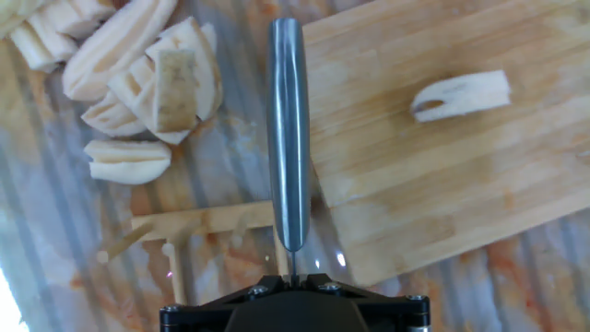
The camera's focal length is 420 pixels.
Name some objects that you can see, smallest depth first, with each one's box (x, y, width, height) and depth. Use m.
white vegetable piece: [153, 50, 44, 83], 0.312 m
white vegetable piece: [146, 18, 77, 103], 0.324 m
white vegetable piece: [131, 78, 59, 67], 0.325 m
white vegetable piece: [411, 70, 100, 52], 0.340 m
white vegetable piece: [81, 91, 66, 45], 0.343 m
white vegetable piece: [10, 22, 47, 51], 0.344 m
white vegetable piece: [63, 0, 114, 101], 0.350 m
white vegetable piece: [84, 140, 87, 44], 0.353 m
wooden cutting board: [304, 0, 286, 285], 0.367 m

